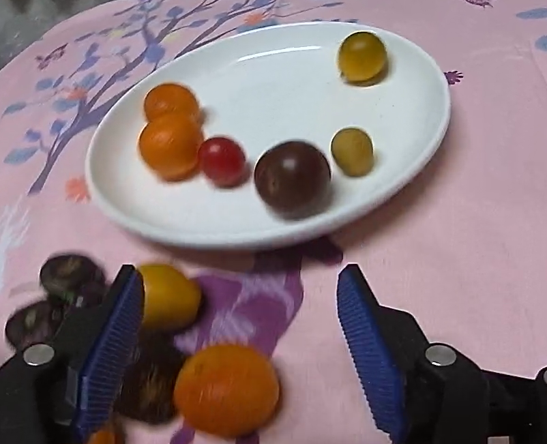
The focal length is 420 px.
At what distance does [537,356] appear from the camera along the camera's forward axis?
0.15 metres

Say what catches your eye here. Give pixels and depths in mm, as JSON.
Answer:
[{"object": "white oval plate", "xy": [431, 112], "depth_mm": 240}, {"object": "orange", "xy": [226, 389], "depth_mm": 148}, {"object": "small olive-yellow fruit", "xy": [350, 150], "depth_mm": 232}]

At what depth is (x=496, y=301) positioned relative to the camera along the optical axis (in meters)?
0.17

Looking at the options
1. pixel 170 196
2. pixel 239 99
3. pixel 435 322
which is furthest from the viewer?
pixel 239 99

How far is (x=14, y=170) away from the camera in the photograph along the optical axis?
0.35 metres

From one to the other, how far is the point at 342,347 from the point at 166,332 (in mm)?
87

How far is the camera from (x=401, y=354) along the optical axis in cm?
8.3

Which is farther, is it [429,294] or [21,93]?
[21,93]

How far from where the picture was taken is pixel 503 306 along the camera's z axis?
168 millimetres

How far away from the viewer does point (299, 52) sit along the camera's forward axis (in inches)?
13.67

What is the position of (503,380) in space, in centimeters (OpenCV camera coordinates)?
(5.0, 3.6, 7.7)

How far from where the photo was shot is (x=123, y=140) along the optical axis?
0.31m

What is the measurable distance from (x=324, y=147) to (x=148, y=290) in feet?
0.48

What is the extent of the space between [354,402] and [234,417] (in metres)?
0.05

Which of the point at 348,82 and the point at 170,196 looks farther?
the point at 348,82

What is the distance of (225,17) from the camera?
0.47 meters

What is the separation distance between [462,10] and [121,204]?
0.38 meters

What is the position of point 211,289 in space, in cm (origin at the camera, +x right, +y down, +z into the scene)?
(-3.2, 3.6, 21.6)
